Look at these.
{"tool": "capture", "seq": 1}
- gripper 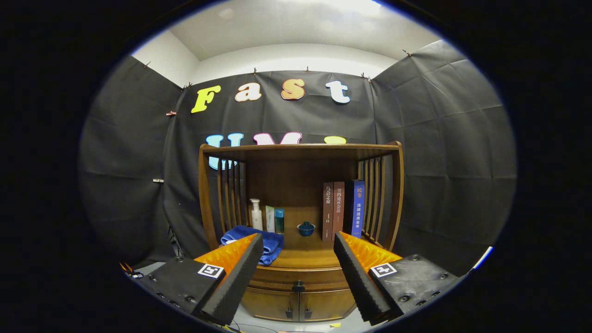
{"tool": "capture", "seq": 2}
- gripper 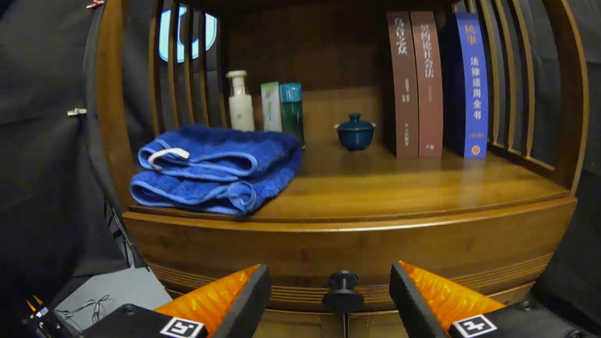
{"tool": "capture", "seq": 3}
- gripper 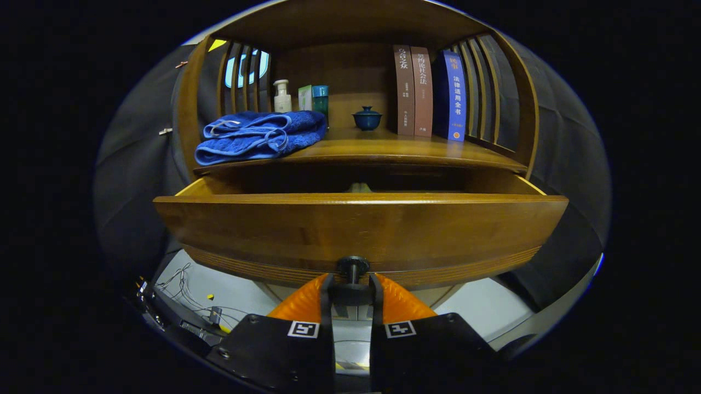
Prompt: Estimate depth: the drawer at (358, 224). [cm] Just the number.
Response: 12

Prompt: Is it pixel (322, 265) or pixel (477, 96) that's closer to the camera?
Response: pixel (322, 265)

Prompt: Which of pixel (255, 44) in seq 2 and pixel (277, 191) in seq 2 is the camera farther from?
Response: pixel (255, 44) in seq 2

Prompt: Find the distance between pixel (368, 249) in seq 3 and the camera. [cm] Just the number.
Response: 13

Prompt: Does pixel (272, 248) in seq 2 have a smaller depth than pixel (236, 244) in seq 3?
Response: nope

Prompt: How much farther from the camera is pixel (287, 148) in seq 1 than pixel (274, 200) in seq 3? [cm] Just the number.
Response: 24

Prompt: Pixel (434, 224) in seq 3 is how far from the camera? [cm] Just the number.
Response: 12

